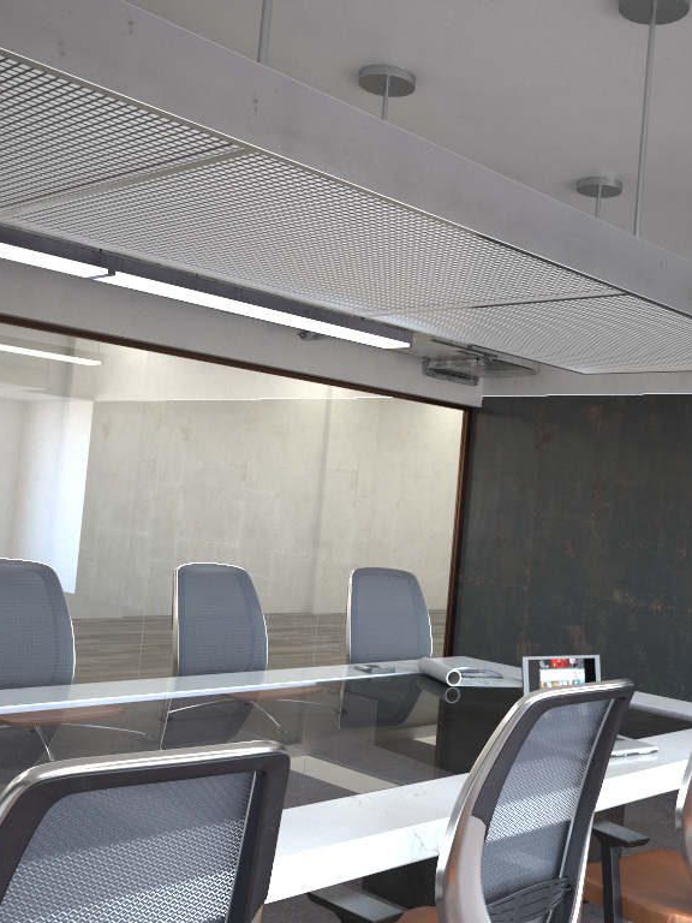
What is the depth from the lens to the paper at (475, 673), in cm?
477.0
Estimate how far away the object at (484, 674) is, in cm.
484.4
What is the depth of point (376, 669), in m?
4.77
